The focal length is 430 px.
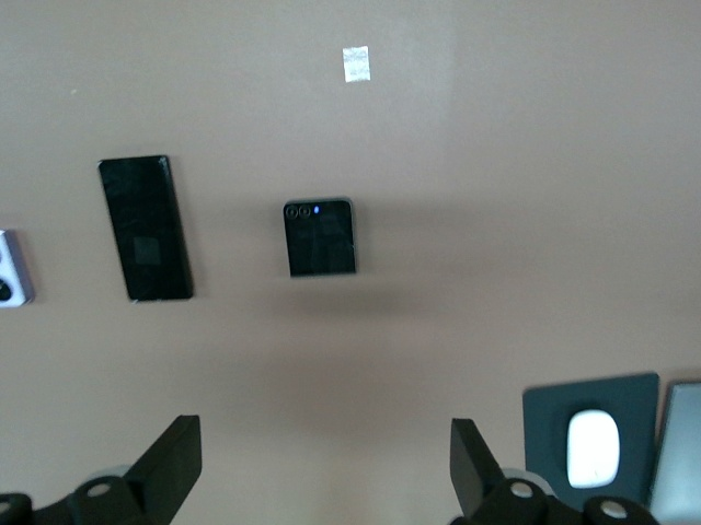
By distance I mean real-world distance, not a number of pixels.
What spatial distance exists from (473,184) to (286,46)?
0.749 feet

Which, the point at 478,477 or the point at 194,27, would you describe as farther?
the point at 194,27

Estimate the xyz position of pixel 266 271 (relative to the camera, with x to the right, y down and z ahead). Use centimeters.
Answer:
(-9.7, 0.5, 47.3)

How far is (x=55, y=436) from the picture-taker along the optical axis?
549 mm

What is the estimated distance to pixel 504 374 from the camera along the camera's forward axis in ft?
1.662

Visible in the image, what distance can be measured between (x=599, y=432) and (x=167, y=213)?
0.564 meters

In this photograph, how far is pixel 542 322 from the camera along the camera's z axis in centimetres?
48.5

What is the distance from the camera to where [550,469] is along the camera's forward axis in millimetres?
546

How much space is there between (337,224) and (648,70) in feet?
1.094

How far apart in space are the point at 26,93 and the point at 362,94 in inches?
13.12

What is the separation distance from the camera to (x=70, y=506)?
99mm

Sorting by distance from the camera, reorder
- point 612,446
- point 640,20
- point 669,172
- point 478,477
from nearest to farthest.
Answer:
point 478,477
point 640,20
point 669,172
point 612,446

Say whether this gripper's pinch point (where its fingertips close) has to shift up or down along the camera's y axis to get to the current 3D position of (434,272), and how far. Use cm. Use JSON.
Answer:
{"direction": "up", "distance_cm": 5.6}

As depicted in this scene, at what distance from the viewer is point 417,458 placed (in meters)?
0.548

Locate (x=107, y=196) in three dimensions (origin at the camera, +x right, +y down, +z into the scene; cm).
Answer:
(-25.9, -7.5, 44.3)

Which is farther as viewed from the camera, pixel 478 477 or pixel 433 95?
pixel 433 95

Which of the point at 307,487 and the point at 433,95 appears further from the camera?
the point at 307,487

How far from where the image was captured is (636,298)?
473 mm

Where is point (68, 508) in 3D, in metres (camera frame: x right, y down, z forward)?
(-0.067, 0.057, 0.100)

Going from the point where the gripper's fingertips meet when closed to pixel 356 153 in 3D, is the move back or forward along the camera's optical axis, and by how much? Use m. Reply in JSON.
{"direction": "forward", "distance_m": 0.267}

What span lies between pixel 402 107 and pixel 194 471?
1.210 feet

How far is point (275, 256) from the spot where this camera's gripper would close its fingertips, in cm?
32.1

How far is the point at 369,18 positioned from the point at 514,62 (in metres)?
0.143

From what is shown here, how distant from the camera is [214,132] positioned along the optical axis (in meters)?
0.428

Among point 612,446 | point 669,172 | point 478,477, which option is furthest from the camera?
point 612,446

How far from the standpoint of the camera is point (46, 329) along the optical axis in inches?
19.73

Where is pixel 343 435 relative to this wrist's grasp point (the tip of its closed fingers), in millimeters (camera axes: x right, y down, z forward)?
(-3, 152, 374)
